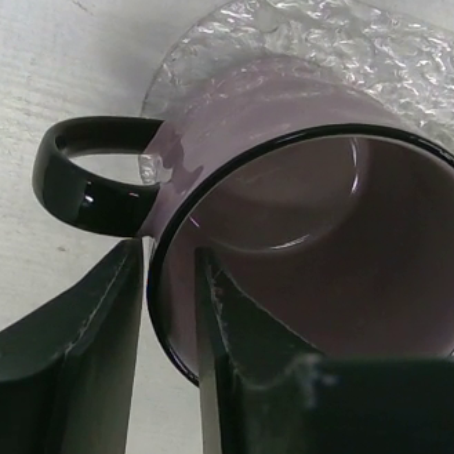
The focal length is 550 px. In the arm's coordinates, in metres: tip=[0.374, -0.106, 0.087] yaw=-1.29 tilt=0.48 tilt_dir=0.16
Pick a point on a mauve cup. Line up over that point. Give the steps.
Mauve cup: pixel (340, 202)
Where the gripper would land: (166, 256)
Offset right in the image ≈ 0.068 m
Offset up in the image ≈ -0.012 m (as if seen from straight overhead; perspective puts the point's pixel above the landing spot)
Image right, in the arm's axes = (cos(yaw), sin(yaw)) = (cos(-1.29), sin(-1.29)) = (0.277, -0.961)
Image up, in the arm's axes = (-sin(yaw), cos(yaw)) = (0.961, 0.277)
Move = offset right * image right + offset up * image up = 0.068 * (0.277, -0.961) + (-0.012) * (0.961, 0.277) = (0.007, -0.069) m
Target = tip + move = (0.374, -0.106) + (0.007, -0.069) = (0.381, -0.175) m
Length of the move = sqrt(0.007^2 + (-0.069)^2) = 0.069 m
Lined up to begin with (within 0.02 m)? 0.069 >= 0.02, so no
